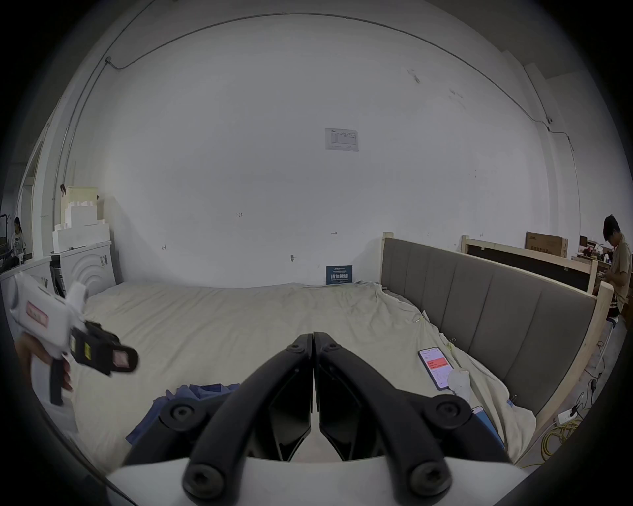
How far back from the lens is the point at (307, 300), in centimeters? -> ~93.3cm
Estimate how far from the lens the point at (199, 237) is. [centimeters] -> ~111.2cm
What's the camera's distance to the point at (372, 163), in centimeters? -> ~114.1cm
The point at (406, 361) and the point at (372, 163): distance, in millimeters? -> ~1159mm
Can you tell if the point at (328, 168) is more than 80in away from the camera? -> no
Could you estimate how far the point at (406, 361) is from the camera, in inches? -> ~17.9in
